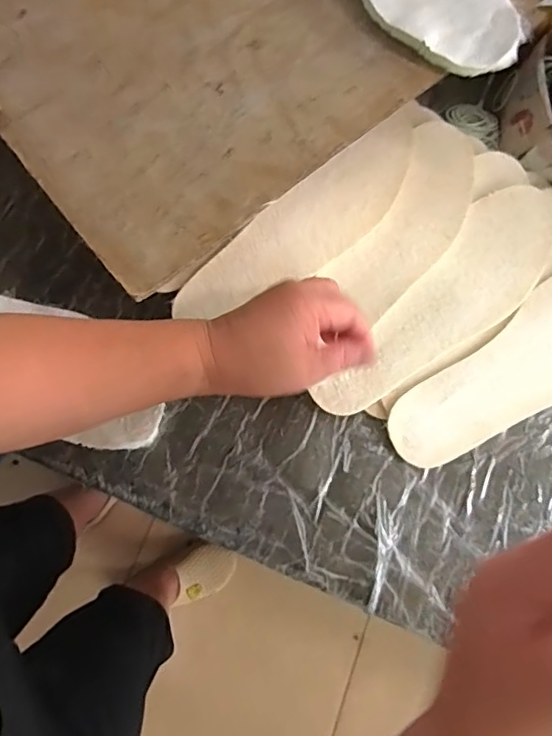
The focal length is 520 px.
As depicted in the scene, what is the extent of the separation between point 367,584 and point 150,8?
52.1 cm

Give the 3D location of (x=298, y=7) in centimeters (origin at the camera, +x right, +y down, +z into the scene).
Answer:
(1.9, -31.0, 41.3)

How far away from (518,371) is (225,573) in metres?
0.871

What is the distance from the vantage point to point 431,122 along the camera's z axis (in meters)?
0.448

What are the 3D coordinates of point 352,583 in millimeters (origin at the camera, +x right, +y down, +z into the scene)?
(62, 165, 425)

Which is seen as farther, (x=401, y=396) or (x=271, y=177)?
(x=401, y=396)

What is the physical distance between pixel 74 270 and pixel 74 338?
18.5 centimetres

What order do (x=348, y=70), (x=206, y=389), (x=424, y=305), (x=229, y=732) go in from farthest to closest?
1. (x=229, y=732)
2. (x=424, y=305)
3. (x=348, y=70)
4. (x=206, y=389)

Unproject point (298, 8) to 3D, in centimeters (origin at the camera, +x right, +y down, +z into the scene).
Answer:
(1.9, -30.8, 41.2)

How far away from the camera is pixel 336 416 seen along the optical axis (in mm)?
453

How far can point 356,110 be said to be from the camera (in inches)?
14.72

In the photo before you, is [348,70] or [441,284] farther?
[441,284]

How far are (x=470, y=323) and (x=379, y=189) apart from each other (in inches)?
5.55

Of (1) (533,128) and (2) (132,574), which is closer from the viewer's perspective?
(1) (533,128)

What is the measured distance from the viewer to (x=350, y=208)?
43.1cm

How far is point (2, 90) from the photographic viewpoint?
42.8 cm

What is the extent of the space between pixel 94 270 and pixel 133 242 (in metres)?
0.146

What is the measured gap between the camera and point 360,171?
43.1 centimetres

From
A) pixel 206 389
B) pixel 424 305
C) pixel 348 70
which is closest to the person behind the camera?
pixel 206 389

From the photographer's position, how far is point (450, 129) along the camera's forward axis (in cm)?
44.6

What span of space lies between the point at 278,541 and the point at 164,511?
0.312 ft

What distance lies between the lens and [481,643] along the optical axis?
0.195 metres

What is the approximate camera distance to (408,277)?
43.7cm
